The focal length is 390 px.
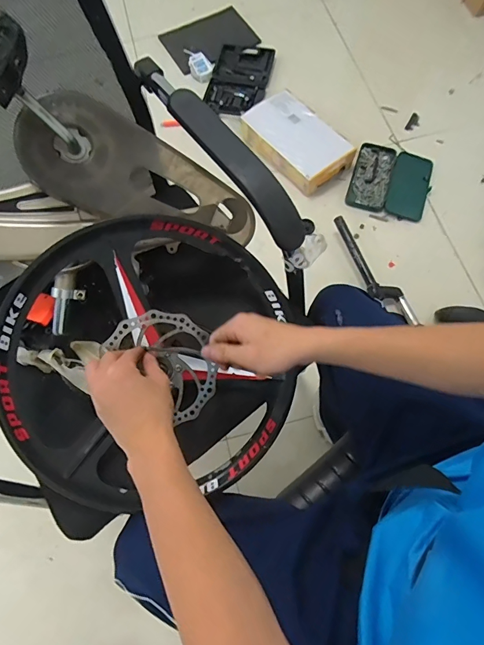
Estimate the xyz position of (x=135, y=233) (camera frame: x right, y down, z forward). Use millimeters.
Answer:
(-147, -123, 540)

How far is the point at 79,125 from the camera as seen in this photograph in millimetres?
529

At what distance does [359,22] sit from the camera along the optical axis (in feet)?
4.903

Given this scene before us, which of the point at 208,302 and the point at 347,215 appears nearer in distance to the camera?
the point at 208,302

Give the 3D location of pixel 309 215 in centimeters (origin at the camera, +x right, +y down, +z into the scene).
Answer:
(21.8, -34.7, 126.5)

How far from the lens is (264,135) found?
4.174 ft

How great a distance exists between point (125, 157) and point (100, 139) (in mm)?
38

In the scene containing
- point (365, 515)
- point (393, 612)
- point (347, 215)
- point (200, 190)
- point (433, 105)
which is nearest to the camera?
point (393, 612)

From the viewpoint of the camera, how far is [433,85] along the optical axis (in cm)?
143.4

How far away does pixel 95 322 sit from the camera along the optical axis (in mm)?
646

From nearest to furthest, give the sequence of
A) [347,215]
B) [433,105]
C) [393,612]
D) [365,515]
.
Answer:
[393,612] → [365,515] → [347,215] → [433,105]

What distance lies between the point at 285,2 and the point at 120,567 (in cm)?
206.9

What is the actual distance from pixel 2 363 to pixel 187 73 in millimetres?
1392

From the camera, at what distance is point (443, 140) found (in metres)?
1.371

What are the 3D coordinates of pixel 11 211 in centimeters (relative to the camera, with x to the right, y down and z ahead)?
(-31.6, -15.2, 53.7)

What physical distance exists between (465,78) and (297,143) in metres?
0.759

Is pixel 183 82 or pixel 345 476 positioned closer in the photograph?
pixel 345 476

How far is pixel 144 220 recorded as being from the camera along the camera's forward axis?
0.535m

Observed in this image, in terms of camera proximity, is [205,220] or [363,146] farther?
[363,146]

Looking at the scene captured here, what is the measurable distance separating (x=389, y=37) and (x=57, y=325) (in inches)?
62.88

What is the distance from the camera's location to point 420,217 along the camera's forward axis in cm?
123.9

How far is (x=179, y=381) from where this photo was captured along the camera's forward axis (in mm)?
517

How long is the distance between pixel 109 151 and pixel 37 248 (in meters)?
0.169
